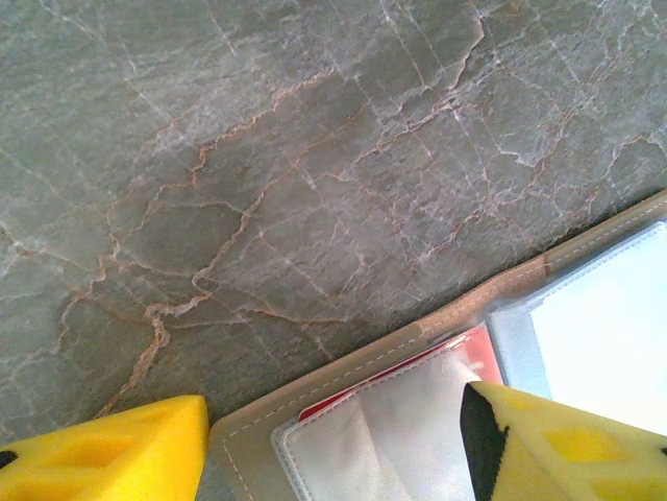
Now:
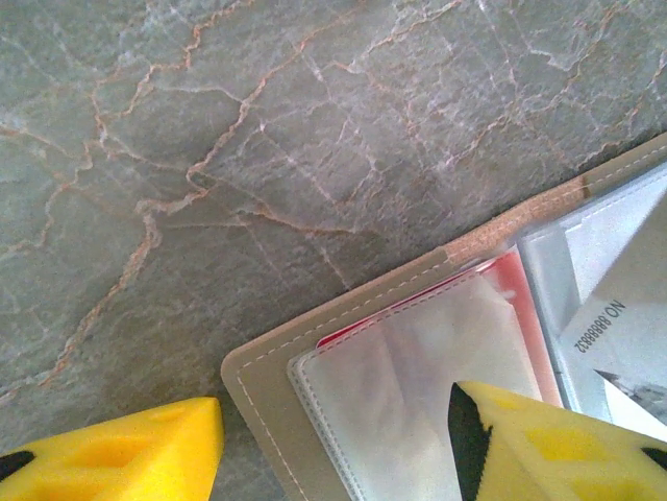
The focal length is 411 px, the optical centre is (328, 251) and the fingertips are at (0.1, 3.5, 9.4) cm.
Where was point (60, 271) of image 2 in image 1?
[75, 375]
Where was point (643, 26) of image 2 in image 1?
[597, 125]
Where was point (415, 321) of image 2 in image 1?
[391, 393]
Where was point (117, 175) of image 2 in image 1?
[128, 285]
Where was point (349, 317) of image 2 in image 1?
[330, 388]
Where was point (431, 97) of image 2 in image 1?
[414, 197]
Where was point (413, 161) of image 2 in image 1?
[398, 254]
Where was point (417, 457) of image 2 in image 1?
out of view
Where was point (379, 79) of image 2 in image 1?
[367, 185]
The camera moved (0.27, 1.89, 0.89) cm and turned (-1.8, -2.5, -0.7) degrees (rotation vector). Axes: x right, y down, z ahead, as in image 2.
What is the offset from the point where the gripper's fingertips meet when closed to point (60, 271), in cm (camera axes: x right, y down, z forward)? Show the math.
Match in image 1: (75, 375)
Lens distortion: small
Without the rotation = (75, 375) rotated by (1.8, 2.5, 0.7) degrees = (100, 355)
Parallax in y = 355 - 271 = 84 px
Pixels from centre = 355 - 251 = 104 px
Depth = (focal length · move down - pixels from centre · move ahead) / parallax = (411 · 1.89 - 104 · 0.89) / 84 = (776.79 - 92.56) / 84 = 684.23 / 84 = 8.1 cm
Right of the camera = (x - centre x) · depth / focal length = (60 - 328) · 8.1 / 411 = -5.3 cm
Down from the camera = (y - centre y) · depth / focal length = (271 - 251) · 8.1 / 411 = 0.4 cm
From the fingertips = (right, down, depth) - fingertips = (-5.3, 0.4, 8.1) - (0.1, 3.5, 9.4) = (-5.4, -3.1, -1.3) cm
Between the fingers? no
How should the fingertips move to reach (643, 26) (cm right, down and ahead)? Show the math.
Match in image 1: (597, 125)
Lens distortion: small
Without the rotation = (597, 125) rotated by (1.8, 2.5, 0.7) degrees = (628, 110)
Parallax in y = 110 - 26 = 84 px
Pixels from centre = 110 - 251 = -141 px
Depth = (focal length · move down - pixels from centre · move ahead) / parallax = (411 · 1.89 - (-141) · 0.89) / 84 = (776.79 - (-125.49)) / 84 = 902.28 / 84 = 10.7 cm
Right of the camera = (x - centre x) · depth / focal length = (643 - 328) · 10.7 / 411 = 8.2 cm
Down from the camera = (y - centre y) · depth / focal length = (26 - 251) · 10.7 / 411 = -5.9 cm
From the fingertips = (right, down, depth) - fingertips = (8.2, -5.9, 10.7) - (0.1, 3.5, 9.4) = (8.1, -9.4, 1.3) cm
Between the fingers? no
